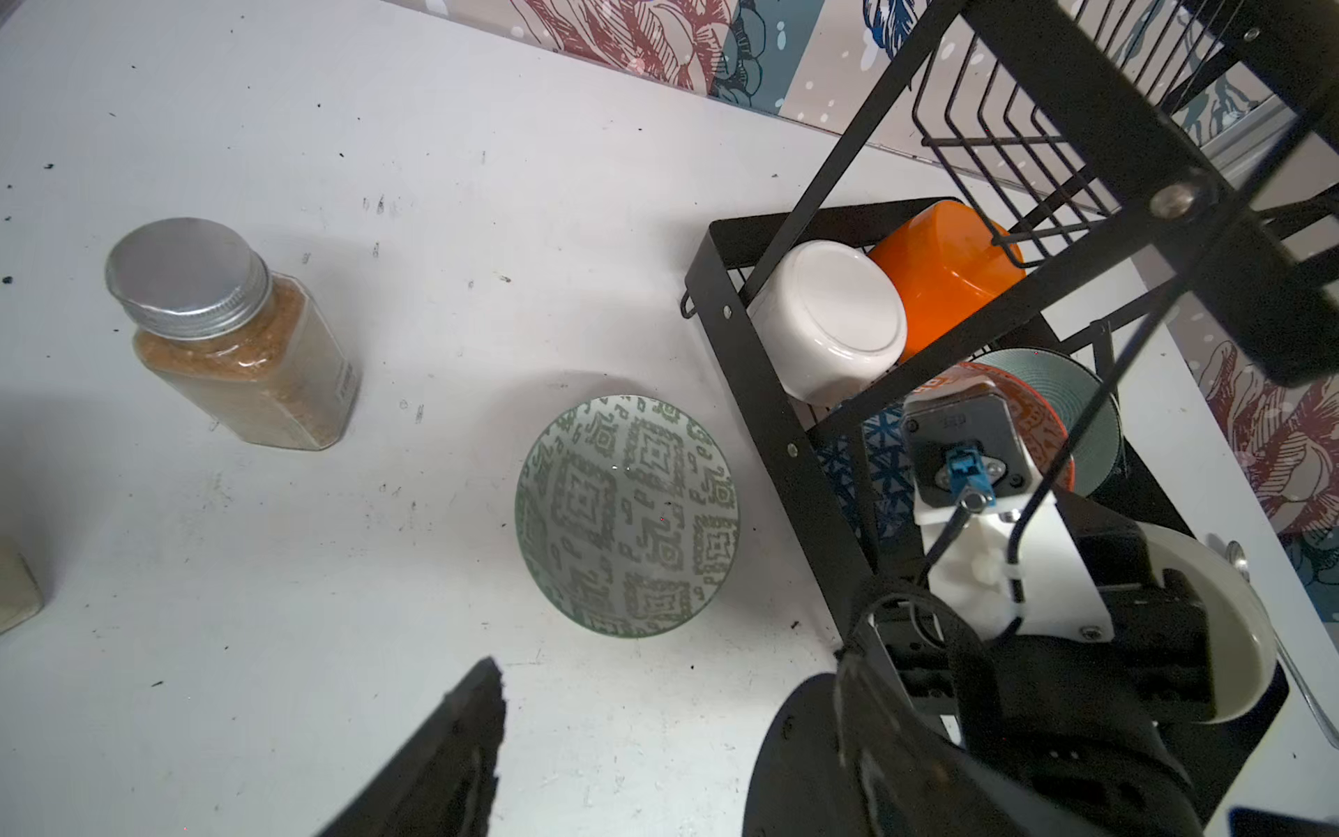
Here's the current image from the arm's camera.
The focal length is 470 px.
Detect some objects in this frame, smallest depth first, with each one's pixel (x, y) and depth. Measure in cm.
- glass spice jar: [244, 341]; 18.6 cm
- green patterned bowl: [627, 511]; 28.9 cm
- white mug: [829, 322]; 30.8 cm
- orange mug: [944, 264]; 33.4 cm

